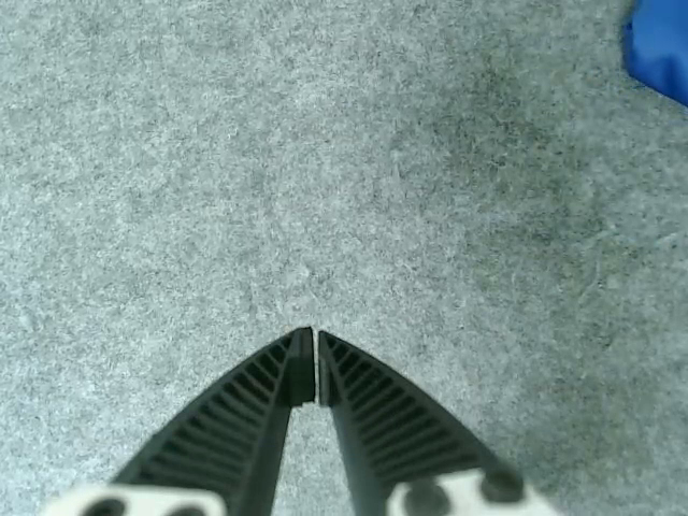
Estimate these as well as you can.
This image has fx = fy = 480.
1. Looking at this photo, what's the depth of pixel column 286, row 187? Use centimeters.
It's about 26.3 cm away.
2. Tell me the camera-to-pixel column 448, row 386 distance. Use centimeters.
Roughly 26.1 cm from the viewpoint.
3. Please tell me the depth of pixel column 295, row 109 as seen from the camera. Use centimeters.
Around 26.0 cm.
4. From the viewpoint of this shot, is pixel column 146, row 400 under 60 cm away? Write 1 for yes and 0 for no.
1
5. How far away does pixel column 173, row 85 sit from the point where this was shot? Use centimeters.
About 26.6 cm from the camera.
